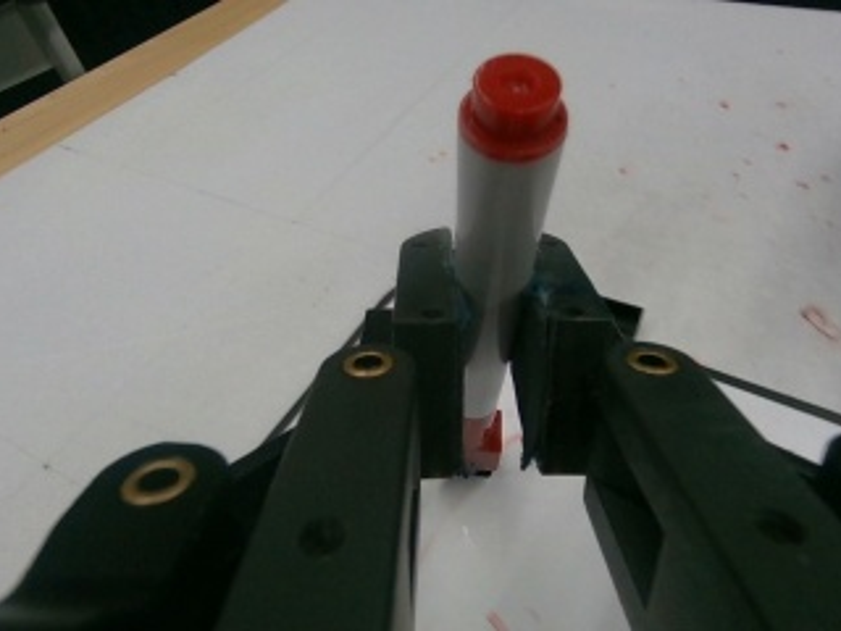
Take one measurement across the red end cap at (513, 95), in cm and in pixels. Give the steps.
Physical size: about 1.3 cm
Opposite edges: (513, 56), (513, 161)
Size in the image = 161 - 56 = 105 px
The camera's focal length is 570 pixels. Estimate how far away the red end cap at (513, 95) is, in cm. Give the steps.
Depth = focal length * physical size / size in the image = 570 * 1.3 / 105 = 7.1 cm
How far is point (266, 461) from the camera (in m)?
0.07
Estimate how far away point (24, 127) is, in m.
0.32
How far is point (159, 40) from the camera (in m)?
0.39
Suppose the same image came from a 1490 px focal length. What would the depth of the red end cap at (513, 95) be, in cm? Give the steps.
Depth = focal length * physical size / size in the image = 1490 * 1.3 / 105 = 18.4 cm
